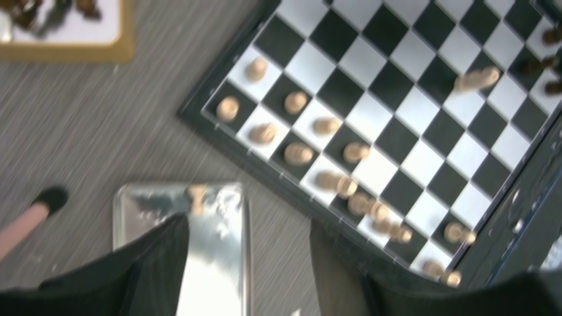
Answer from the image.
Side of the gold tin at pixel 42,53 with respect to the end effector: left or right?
Left.

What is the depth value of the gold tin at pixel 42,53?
Roughly 25.1 centimetres.

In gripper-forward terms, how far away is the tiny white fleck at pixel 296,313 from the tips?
Roughly 3.1 centimetres.

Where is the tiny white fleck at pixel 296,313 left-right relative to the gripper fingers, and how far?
4.6 centimetres right.

